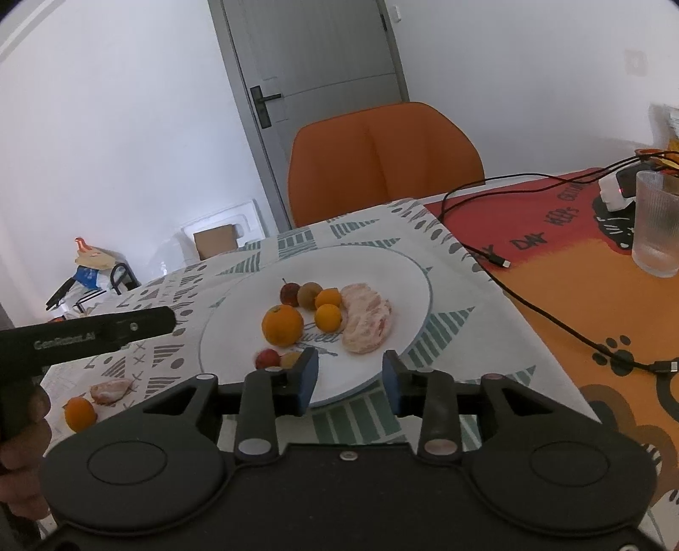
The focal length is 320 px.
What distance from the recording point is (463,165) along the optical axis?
0.703m

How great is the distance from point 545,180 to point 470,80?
0.705 m

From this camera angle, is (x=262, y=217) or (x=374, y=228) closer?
(x=374, y=228)

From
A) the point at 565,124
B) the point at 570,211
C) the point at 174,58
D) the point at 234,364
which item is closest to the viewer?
the point at 234,364

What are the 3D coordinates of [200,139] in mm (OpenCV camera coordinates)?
(-793, -756, 1445)

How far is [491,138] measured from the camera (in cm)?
99.0

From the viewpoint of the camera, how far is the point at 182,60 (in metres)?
1.201

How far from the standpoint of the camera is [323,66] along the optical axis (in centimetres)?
137.3

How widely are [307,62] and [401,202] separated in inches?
52.28

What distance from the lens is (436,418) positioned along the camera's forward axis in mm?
68

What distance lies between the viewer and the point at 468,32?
79.2 cm

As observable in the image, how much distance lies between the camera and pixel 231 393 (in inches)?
3.46

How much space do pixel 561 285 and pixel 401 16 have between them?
1.570m

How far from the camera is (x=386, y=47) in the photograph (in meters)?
1.364

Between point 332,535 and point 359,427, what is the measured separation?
180 millimetres

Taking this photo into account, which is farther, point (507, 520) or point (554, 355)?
point (554, 355)

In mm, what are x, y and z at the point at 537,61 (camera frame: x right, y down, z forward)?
(507, -592, 585)

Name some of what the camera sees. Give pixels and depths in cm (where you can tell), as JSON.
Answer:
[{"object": "ribbed tumbler", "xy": [655, 220]}, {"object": "plate", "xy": [237, 339], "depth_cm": 28.4}, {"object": "orange", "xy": [282, 324], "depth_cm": 27.2}]
